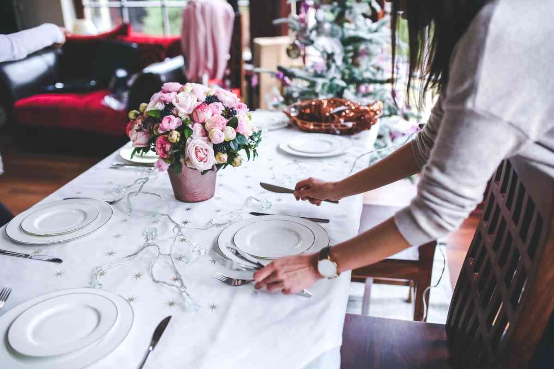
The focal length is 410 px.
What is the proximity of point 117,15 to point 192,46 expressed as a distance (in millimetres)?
2207

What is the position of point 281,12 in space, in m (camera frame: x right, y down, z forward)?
(0.05, -1.81, 4.28)

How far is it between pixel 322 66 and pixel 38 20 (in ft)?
14.1

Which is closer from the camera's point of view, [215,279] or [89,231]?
[215,279]

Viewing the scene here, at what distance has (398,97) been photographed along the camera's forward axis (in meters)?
2.65

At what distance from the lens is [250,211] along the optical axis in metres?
1.01

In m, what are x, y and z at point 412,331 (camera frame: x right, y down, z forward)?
(0.34, 0.37, 1.01)

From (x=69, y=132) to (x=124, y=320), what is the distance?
3.35 metres

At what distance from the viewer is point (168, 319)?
65 centimetres

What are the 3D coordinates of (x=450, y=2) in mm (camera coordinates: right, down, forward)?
(252, -264, 591)

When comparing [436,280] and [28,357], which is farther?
[436,280]

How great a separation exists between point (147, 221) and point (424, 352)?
72cm

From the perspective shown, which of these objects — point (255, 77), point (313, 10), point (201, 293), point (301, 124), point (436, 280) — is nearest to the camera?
point (201, 293)

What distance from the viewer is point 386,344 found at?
0.97 metres

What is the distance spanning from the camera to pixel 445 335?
1.01 metres

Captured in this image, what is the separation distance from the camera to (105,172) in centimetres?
124

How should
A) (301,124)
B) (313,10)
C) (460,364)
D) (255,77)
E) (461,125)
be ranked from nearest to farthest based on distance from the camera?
(461,125) → (460,364) → (301,124) → (313,10) → (255,77)

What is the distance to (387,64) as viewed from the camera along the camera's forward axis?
333 centimetres

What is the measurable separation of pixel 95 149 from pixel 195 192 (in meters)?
2.88

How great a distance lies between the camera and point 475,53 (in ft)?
1.73

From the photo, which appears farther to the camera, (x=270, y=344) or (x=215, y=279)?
(x=215, y=279)

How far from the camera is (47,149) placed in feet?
12.1

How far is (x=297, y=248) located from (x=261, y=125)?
906 mm
